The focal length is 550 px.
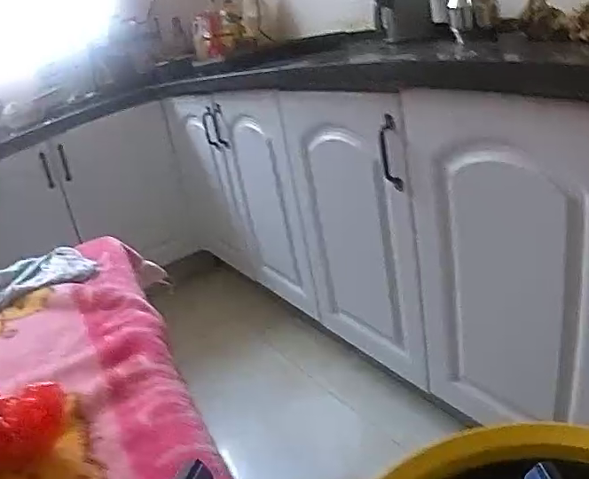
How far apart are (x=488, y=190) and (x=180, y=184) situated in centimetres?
139.4

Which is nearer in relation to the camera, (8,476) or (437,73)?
(8,476)

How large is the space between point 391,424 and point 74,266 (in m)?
0.739

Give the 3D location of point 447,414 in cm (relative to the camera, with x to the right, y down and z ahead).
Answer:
(32.8, 37.4, 109.7)

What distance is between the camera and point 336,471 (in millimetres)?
1030

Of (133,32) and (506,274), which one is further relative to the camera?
(133,32)

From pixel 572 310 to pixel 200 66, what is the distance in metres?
1.286

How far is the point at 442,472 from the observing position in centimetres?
35.6

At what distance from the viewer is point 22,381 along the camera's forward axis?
488 mm

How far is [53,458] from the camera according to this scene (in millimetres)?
370

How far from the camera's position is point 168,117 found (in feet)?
6.082

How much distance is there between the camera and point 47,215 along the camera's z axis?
1.710 meters

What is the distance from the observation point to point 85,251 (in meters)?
0.822

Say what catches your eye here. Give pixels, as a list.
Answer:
- yellow bin (538, 453)

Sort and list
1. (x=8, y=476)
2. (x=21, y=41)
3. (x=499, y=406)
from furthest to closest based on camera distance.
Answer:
(x=21, y=41) > (x=499, y=406) > (x=8, y=476)

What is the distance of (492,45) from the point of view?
0.861 m

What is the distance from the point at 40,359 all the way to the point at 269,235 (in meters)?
0.972

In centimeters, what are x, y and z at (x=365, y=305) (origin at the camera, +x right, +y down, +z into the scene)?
(15.1, 13.9, 114.1)
